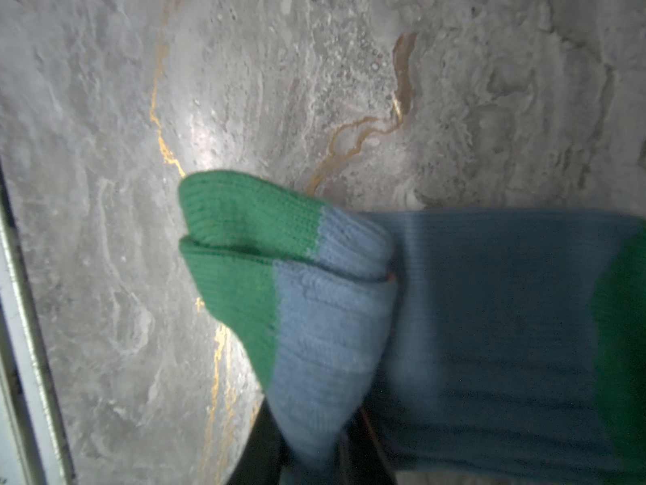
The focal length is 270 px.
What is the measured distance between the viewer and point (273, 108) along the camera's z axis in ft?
0.33

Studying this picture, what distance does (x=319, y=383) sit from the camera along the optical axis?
6.4 centimetres

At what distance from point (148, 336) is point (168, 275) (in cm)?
2.6

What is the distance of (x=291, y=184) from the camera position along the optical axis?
10.3 cm

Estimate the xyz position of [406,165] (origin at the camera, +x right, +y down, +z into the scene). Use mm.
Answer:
(30, -27, 102)

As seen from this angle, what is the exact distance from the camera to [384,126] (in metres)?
0.10

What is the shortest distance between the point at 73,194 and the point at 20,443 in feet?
0.36

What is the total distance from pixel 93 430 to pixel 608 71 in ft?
0.79

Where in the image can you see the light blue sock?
[499,319]

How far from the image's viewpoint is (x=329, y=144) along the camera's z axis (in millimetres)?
102

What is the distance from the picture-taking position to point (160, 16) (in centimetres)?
9.8

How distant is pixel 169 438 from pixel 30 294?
0.08m

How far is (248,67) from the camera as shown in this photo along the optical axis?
9.9cm

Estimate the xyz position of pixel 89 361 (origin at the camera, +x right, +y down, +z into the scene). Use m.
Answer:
(-0.100, 0.048, 0.112)

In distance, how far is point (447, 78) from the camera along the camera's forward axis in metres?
0.10
